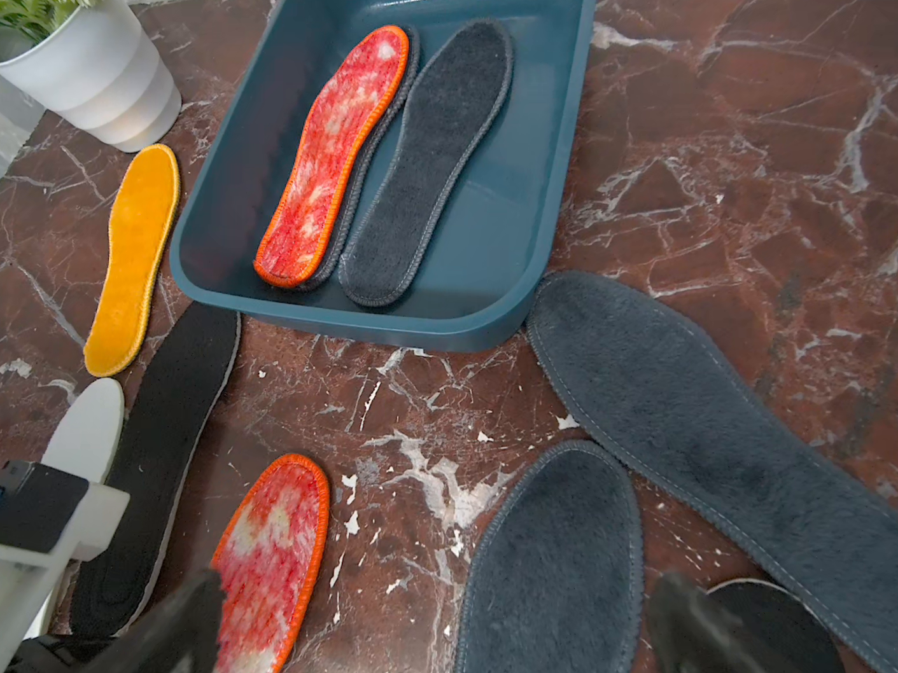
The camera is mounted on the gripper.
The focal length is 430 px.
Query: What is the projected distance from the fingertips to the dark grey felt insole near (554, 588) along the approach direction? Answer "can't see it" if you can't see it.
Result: around 8.1 cm
